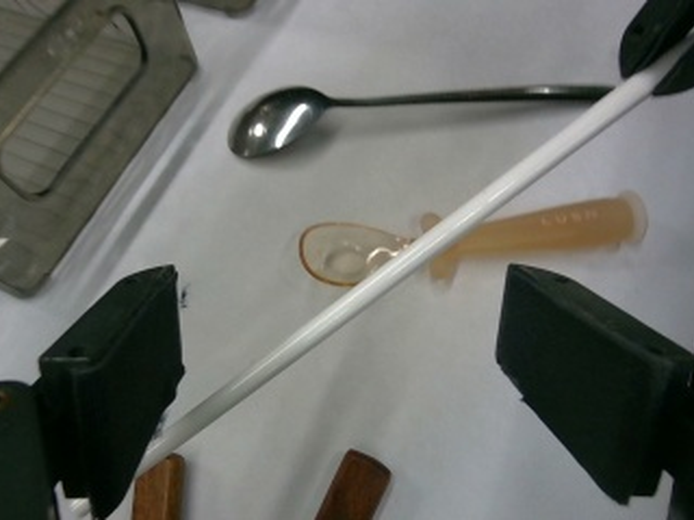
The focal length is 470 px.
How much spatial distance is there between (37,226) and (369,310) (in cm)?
13.8

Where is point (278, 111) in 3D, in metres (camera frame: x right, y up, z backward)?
(-0.033, 0.070, -0.219)

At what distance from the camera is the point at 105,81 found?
242 millimetres

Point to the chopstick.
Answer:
[408,261]

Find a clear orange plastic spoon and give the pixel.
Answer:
[534, 232]

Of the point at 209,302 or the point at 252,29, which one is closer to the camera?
the point at 209,302

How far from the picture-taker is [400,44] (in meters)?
0.247

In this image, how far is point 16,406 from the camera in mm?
58

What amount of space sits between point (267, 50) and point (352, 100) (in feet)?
0.223

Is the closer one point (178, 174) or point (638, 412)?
point (638, 412)

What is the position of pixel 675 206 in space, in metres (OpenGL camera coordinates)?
(0.132, 0.021, -0.202)

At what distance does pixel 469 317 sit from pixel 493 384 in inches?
1.02

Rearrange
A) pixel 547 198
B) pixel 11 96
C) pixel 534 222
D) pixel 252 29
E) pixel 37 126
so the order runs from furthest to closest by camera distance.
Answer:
pixel 252 29
pixel 37 126
pixel 547 198
pixel 534 222
pixel 11 96

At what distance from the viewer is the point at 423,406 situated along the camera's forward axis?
17.1 centimetres

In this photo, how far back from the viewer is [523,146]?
217 mm

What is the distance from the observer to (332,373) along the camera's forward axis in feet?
0.579

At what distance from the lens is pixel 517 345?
0.319 ft

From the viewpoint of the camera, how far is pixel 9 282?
0.578 ft

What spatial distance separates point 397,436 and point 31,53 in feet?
0.596

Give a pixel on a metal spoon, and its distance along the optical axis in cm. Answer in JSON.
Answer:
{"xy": [300, 115], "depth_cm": 21.8}
